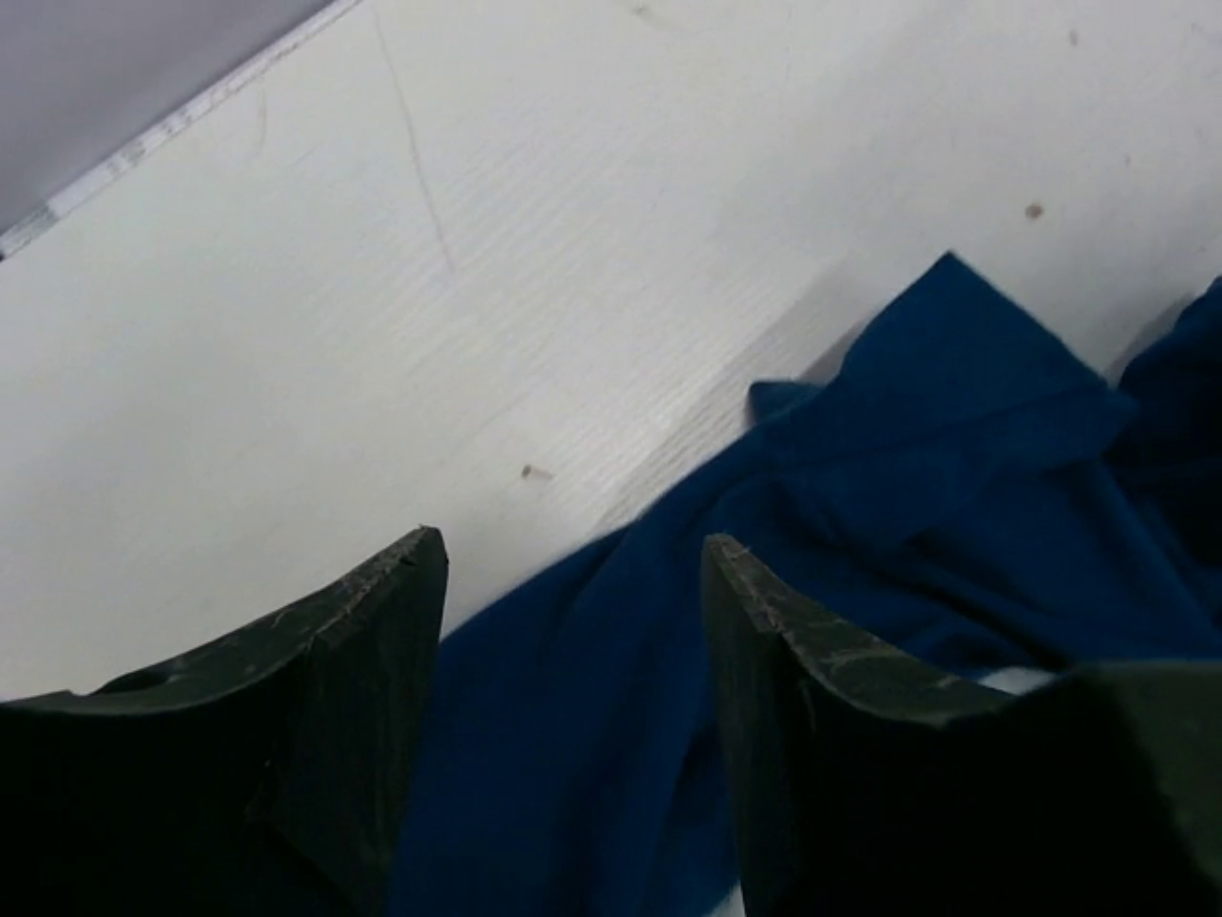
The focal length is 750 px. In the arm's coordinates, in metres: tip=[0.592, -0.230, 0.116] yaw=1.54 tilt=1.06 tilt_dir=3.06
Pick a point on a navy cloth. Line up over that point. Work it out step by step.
Navy cloth: pixel (986, 505)
Where the gripper would land: (560, 566)
Gap right in the image ≈ 0.123 m
Gap up in the image ≈ 0.017 m
Image right, in the arm's axes = (cos(yaw), sin(yaw)) = (cos(1.54), sin(1.54)) = (0.031, 1.000)
Image up, in the arm's axes = (-sin(yaw), cos(yaw)) = (-1.000, 0.031)
Move = gap right * image right + gap up * image up = 0.123 * (0.031, 1.000) + 0.017 * (-1.000, 0.031) = (-0.013, 0.124) m
Target = tip + move = (0.592, -0.230) + (-0.013, 0.124) = (0.579, -0.106) m
Length of the move = sqrt((-0.013)^2 + 0.124^2) = 0.125 m
Lined up already (within 0.02 m)? 0.125 >= 0.02, so no
